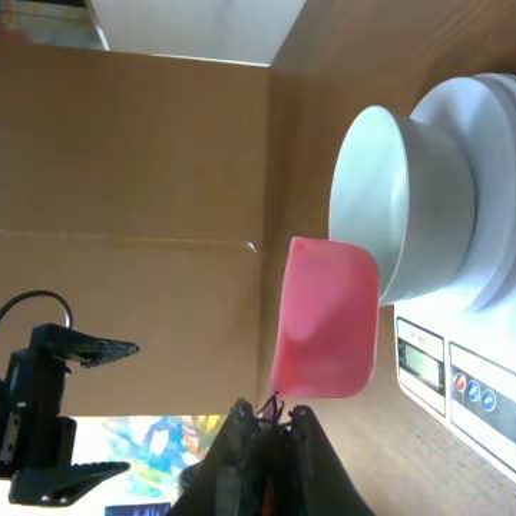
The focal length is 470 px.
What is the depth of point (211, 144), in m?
1.07
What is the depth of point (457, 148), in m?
0.25
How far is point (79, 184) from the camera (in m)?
1.02
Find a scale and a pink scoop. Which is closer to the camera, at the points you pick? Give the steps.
Scale: at (478, 328), depth ≈ 26.6 cm
Pink scoop: at (328, 307), depth ≈ 10.5 cm
Depths: 10.5 < 26.6
Answer: pink scoop
